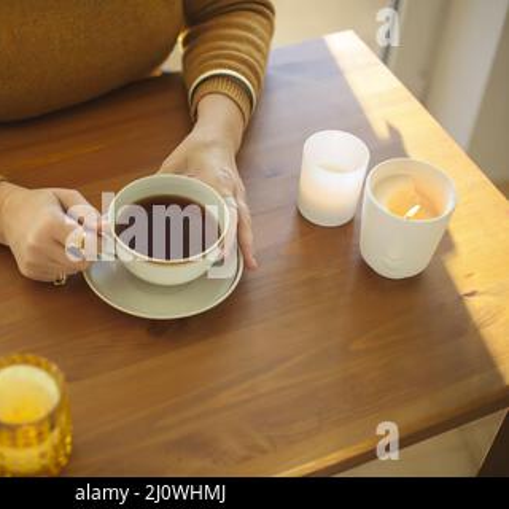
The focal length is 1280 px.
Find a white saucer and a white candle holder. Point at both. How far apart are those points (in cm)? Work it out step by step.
White saucer: at (159, 296), depth ≈ 119.2 cm
White candle holder: at (400, 231), depth ≈ 117.7 cm
Gap in the image plane ≈ 22.9 cm
Depth gap = 119.2 − 117.7 = 1.5 cm
Straight-line distance = √(gap in the image plane² + depth gap²) = √(22.9² + 1.5²) = 22.9 cm
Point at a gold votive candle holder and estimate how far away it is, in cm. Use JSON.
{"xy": [23, 417], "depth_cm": 105.0}
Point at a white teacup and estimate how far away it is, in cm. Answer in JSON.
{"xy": [161, 264], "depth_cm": 116.1}
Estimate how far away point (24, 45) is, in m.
1.333
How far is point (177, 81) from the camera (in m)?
1.454
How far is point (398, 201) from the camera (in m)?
1.226
